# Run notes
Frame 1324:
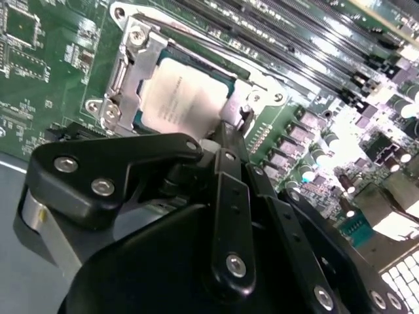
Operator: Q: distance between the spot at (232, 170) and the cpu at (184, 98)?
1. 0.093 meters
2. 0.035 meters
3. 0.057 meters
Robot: 3
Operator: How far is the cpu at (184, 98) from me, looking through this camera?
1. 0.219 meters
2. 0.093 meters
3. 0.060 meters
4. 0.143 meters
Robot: 4
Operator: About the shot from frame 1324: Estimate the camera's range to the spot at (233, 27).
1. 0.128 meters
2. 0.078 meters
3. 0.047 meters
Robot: 1
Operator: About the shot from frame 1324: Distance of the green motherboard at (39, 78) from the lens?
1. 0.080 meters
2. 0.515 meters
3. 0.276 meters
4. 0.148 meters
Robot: 4
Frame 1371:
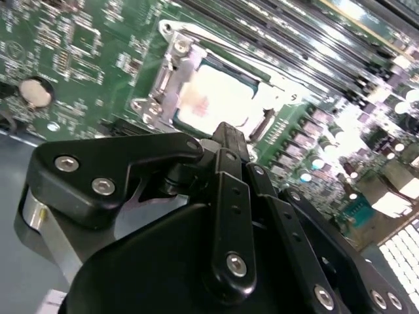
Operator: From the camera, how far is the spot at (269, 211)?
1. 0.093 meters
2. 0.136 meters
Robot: 1
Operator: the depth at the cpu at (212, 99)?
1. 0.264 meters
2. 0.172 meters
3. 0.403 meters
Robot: 2
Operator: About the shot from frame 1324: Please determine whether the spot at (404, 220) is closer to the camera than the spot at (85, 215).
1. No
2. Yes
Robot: 1
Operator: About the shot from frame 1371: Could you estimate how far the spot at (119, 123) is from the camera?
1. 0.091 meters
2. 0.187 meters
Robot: 2
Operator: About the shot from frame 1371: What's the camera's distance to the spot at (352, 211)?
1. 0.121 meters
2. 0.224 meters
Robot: 2
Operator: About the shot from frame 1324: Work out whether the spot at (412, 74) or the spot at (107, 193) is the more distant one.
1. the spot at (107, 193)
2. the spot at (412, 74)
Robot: 2
